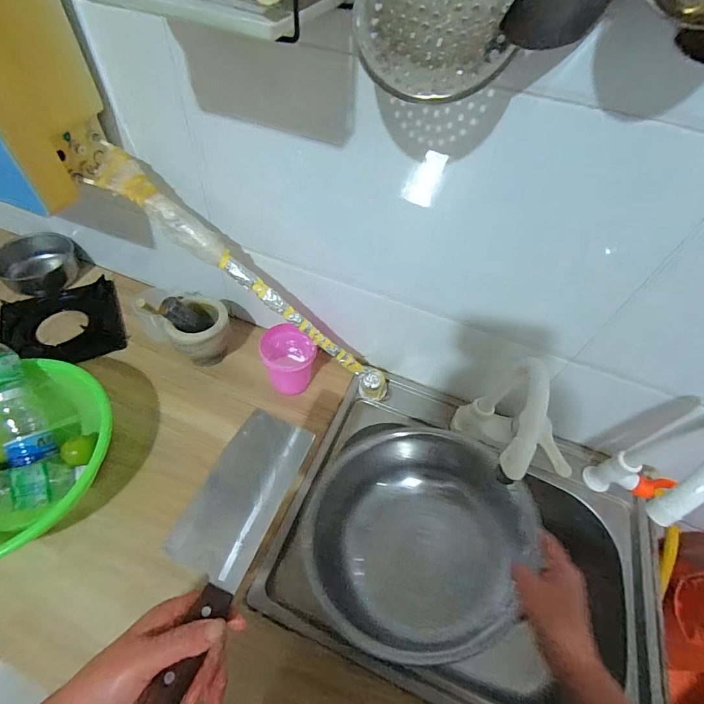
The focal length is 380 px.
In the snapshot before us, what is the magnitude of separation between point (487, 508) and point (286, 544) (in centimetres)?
28.4

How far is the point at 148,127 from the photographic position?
53.2cm

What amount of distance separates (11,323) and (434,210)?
80.9 centimetres

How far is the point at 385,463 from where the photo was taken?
1.849 ft

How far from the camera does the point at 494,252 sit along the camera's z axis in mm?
598

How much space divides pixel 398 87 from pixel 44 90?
448mm

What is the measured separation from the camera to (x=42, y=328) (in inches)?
28.38

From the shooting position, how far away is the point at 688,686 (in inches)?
23.19

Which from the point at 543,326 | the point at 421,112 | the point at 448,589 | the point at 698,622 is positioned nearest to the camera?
the point at 421,112

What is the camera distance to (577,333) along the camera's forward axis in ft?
1.71

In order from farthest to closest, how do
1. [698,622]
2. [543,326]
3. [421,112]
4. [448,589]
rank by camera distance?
[698,622] > [543,326] > [448,589] > [421,112]

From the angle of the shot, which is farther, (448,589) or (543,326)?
(543,326)

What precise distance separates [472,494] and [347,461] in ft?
0.58

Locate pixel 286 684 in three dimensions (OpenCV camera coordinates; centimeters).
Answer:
(-8.2, 41.1, 46.7)

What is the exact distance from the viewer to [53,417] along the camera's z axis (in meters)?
0.58

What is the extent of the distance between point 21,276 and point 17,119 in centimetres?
44.1

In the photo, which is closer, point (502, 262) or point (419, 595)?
point (419, 595)

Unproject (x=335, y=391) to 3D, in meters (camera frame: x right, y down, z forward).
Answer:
(-0.032, 0.072, 0.693)

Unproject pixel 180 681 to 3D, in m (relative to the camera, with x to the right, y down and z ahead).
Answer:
(-0.123, 0.235, 0.268)

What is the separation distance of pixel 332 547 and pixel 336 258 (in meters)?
0.47

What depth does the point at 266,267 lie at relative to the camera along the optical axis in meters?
0.66

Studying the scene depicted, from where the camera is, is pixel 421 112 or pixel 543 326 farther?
pixel 543 326

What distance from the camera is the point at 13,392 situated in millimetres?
540
